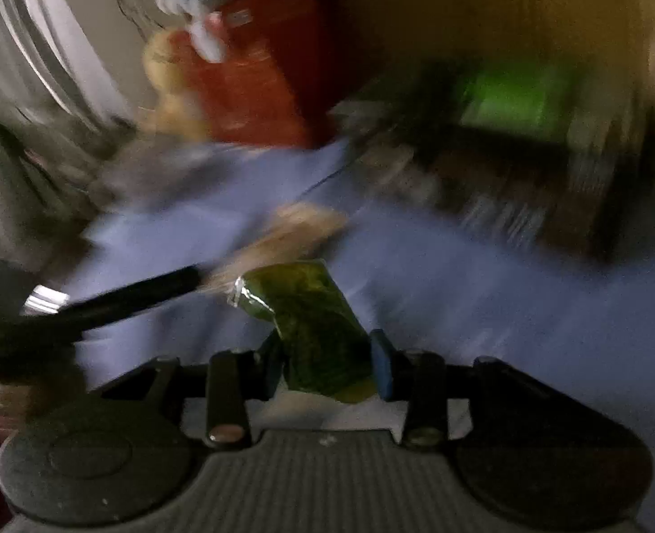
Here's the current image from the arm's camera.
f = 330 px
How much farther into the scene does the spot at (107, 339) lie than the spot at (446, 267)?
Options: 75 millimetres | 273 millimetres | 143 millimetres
75 millimetres
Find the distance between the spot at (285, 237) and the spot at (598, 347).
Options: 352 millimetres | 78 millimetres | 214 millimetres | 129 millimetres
214 millimetres
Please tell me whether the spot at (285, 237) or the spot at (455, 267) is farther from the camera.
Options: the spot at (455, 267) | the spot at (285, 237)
the spot at (285, 237)
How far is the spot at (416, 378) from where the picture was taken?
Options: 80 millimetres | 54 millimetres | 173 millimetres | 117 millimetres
80 millimetres
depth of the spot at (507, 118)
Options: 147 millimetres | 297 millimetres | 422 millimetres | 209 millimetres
147 millimetres
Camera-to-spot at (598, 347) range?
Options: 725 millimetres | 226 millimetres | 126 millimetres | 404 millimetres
126 millimetres
